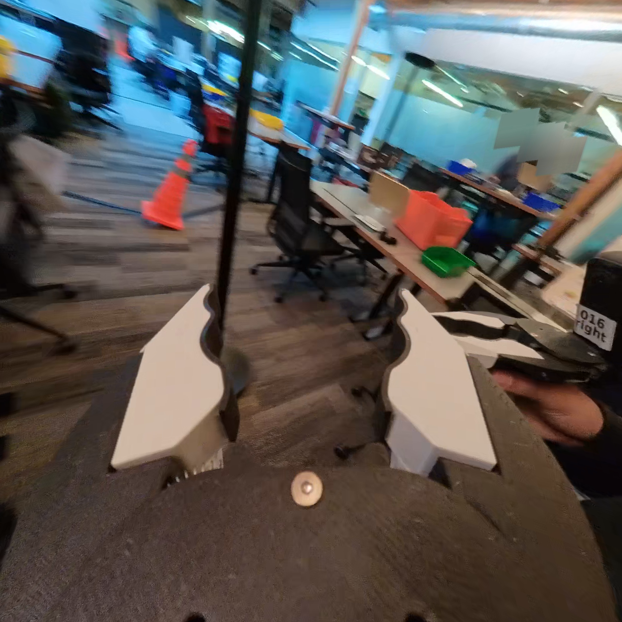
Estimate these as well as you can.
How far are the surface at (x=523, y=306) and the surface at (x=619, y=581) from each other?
1.85m
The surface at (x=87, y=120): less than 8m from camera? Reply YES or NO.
YES
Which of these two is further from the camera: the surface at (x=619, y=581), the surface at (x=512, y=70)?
the surface at (x=512, y=70)
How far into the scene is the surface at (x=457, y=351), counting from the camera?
0.09m
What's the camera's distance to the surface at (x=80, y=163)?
2.74m
